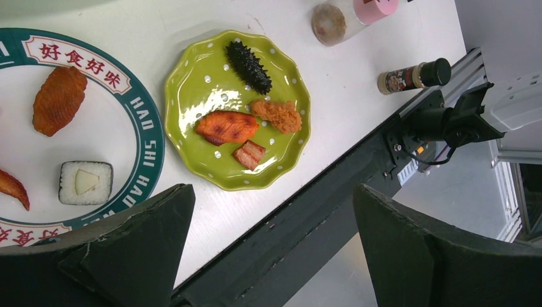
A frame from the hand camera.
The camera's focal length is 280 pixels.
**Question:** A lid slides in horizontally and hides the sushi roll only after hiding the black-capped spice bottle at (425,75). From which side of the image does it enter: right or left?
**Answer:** right

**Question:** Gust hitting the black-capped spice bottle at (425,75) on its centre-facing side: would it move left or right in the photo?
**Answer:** right

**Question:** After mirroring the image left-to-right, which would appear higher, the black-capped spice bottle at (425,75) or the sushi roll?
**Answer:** the black-capped spice bottle

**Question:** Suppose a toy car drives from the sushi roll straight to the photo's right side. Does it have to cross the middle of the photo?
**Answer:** yes

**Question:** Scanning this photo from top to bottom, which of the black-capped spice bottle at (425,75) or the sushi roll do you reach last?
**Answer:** the sushi roll

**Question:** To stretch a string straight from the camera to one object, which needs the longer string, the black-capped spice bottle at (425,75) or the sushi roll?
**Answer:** the black-capped spice bottle

